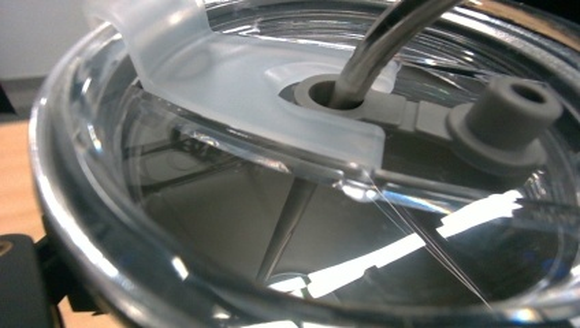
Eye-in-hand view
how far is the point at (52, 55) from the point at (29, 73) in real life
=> roughly 150 mm
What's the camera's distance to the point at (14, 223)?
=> Estimated at 286 mm.
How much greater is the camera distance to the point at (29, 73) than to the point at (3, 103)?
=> 266 mm more distance.
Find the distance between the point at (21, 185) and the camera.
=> Depth: 318 mm.
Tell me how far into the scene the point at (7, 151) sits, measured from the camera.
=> That's 350 mm.
